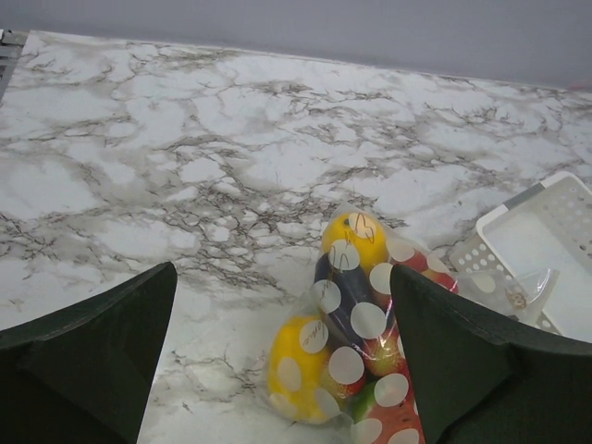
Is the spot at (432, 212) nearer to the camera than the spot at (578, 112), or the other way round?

the spot at (432, 212)

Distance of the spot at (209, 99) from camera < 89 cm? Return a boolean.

true

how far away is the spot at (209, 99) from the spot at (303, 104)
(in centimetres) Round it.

15 cm

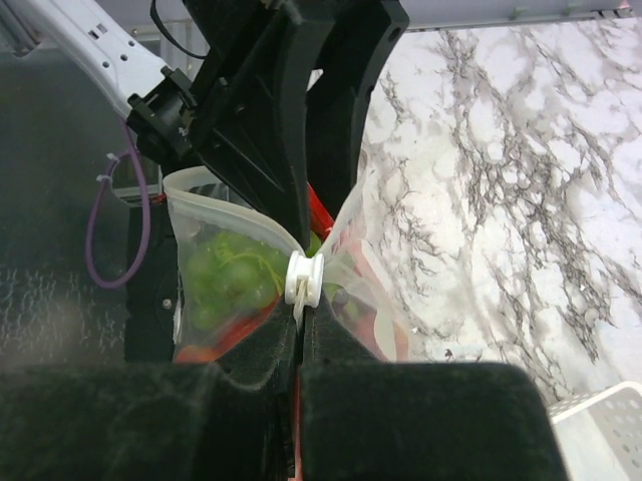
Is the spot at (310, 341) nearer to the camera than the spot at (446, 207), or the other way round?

the spot at (310, 341)

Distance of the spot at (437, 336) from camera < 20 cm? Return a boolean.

false

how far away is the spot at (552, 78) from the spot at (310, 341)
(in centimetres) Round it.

71 cm

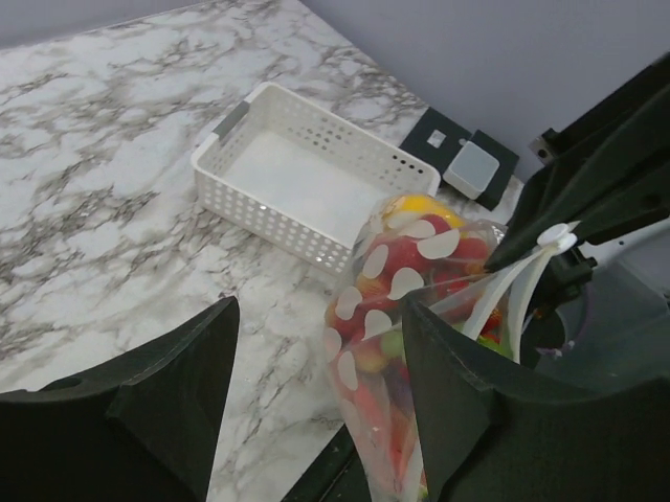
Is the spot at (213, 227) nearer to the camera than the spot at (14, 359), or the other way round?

the spot at (14, 359)

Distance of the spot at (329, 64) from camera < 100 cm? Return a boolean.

true

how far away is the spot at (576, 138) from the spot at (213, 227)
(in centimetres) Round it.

43 cm

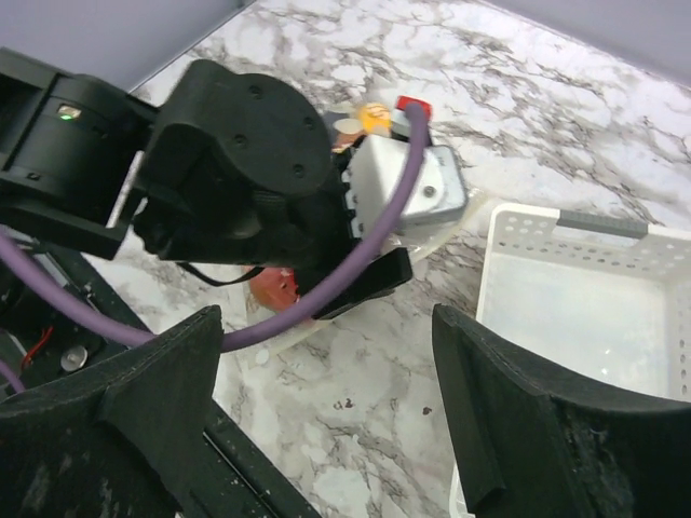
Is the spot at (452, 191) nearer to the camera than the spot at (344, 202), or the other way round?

the spot at (452, 191)

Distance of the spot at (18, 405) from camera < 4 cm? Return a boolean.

false

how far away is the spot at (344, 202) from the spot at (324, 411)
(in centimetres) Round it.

26 cm

